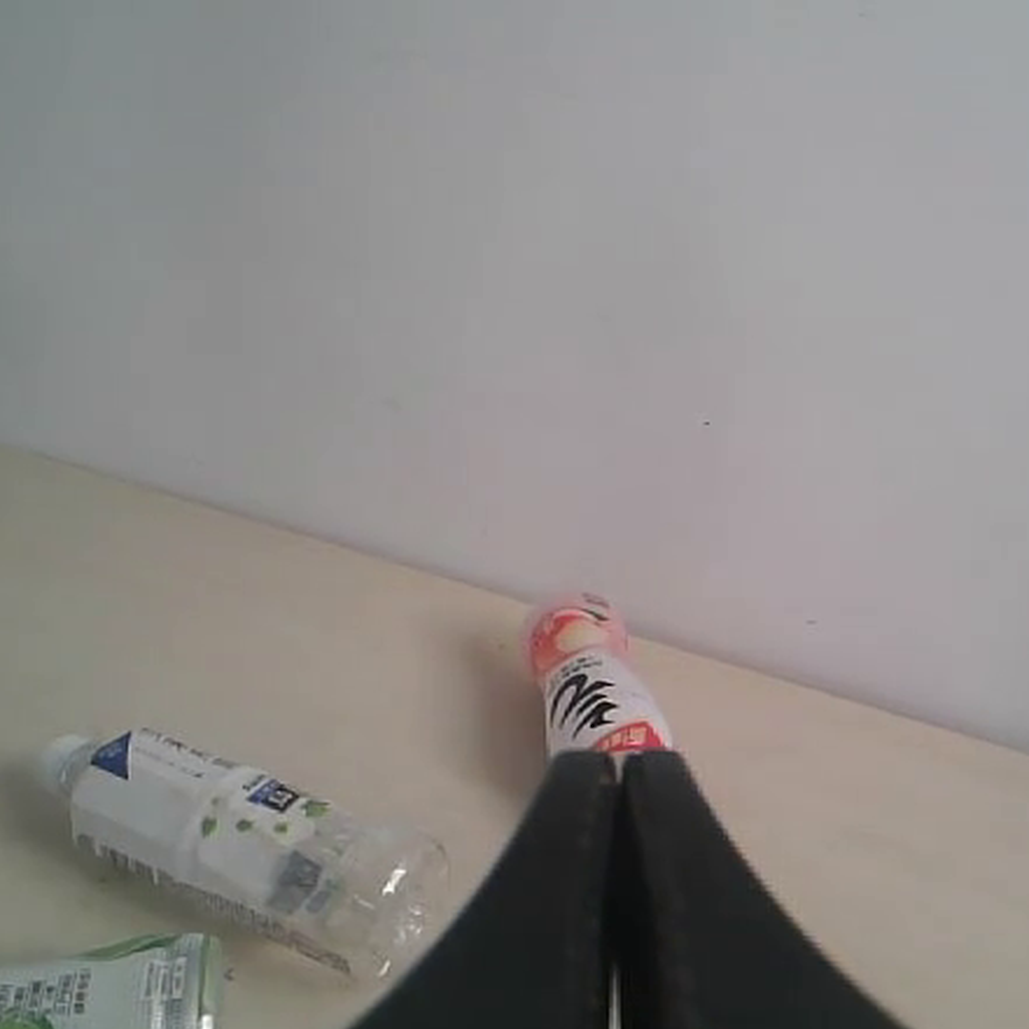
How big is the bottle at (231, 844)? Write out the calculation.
True span: about 19.6 cm
Edges: (37, 770), (427, 920)
Span in pixels = sqrt((427 - 37)^2 + (920 - 770)^2) = 418 px
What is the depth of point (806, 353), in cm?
69.6
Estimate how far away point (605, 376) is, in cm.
75.1
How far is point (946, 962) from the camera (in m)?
0.548
